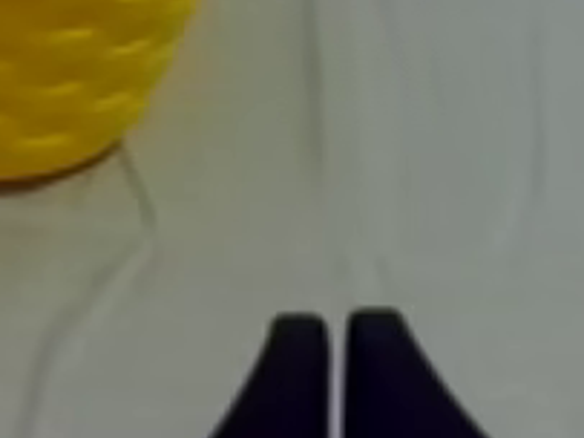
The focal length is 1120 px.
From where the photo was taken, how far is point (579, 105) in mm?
472

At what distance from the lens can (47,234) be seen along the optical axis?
0.38 metres

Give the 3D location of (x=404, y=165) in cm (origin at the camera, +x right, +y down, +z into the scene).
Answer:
(4.3, -2.0, 42.8)

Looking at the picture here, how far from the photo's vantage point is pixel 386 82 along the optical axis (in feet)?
1.52

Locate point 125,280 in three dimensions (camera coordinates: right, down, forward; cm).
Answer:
(-5.5, 2.1, 36.9)

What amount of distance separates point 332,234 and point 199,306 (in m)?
0.06

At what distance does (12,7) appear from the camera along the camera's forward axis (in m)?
0.31

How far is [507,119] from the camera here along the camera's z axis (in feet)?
1.50

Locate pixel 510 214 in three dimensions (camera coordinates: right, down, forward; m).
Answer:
(0.083, -0.001, 0.418)

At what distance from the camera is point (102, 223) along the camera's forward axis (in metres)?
0.39

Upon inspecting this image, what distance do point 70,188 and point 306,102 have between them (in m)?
0.11

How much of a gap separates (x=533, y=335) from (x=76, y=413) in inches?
6.15

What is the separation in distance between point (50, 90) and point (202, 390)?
0.346 feet

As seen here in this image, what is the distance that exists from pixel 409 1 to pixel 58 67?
0.712 ft

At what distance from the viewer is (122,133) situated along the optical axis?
0.39 metres

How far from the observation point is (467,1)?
51.4 cm

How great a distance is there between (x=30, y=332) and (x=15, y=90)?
76 mm

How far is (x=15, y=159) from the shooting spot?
37.1cm
